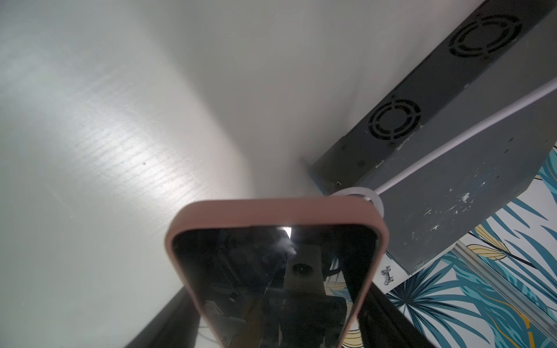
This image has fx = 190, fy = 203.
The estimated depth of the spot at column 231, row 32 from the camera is 10.5 centimetres.
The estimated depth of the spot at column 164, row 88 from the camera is 10.7 centimetres.
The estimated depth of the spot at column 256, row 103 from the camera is 13.2 centimetres.
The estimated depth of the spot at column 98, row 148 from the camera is 11.1 centimetres.
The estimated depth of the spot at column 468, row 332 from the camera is 60.4 centimetres.
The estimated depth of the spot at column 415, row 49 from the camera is 15.5 centimetres.
